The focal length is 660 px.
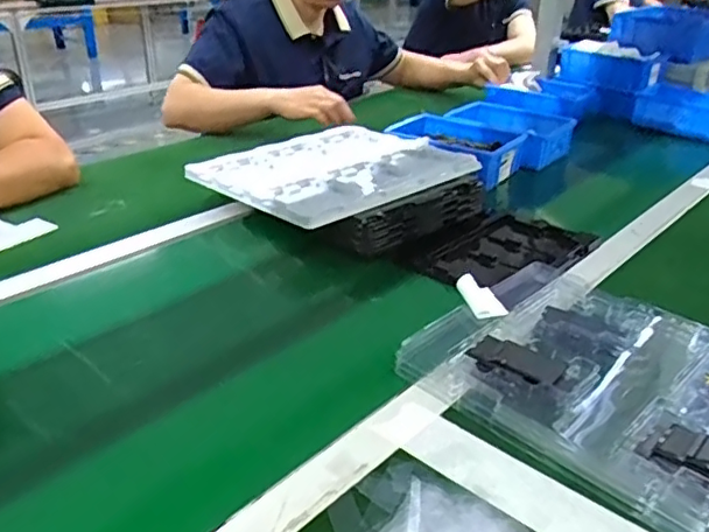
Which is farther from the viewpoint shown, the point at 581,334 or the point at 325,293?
the point at 325,293

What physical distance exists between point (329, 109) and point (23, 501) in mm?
764

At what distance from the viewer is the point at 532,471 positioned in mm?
495

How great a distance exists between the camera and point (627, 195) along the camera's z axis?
139.6 cm

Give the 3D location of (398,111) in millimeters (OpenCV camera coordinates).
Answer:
(104, -369, 1577)

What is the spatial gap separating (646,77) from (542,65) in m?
0.219

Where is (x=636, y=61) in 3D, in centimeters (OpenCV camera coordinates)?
(53.0, -38.5, 124.5)

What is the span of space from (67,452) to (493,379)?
37.1cm

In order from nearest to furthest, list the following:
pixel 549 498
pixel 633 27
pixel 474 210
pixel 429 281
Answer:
1. pixel 549 498
2. pixel 429 281
3. pixel 474 210
4. pixel 633 27

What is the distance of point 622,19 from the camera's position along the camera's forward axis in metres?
1.351

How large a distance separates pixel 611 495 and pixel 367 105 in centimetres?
128.3

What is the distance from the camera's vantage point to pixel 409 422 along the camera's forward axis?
0.532m

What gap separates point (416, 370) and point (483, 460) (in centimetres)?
10.2

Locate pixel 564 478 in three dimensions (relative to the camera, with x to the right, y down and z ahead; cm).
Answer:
(15.5, 15.7, 48.7)

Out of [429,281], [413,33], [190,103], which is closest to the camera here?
[429,281]

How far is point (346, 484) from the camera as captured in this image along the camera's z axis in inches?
18.81

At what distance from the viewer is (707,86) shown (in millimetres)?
1326

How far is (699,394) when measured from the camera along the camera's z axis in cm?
54.4

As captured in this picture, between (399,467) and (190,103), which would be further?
(190,103)

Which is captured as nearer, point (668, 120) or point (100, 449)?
point (100, 449)

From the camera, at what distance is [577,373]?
56.7 centimetres

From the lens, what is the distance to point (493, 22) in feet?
5.801

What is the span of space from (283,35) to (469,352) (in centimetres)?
94.8
